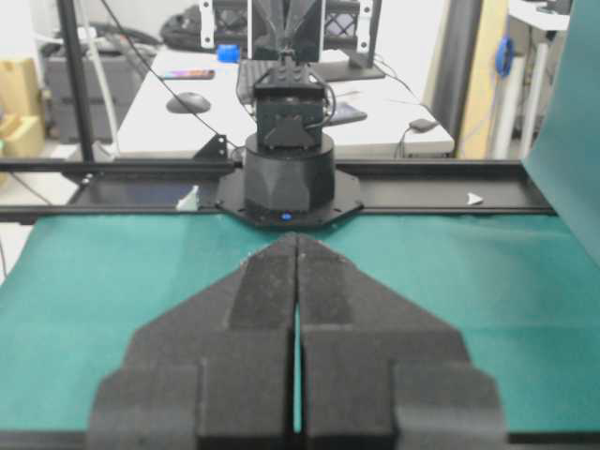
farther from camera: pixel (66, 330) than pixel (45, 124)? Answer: No
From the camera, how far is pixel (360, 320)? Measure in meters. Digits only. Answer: 0.099
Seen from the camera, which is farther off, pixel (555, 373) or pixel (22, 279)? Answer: pixel (22, 279)
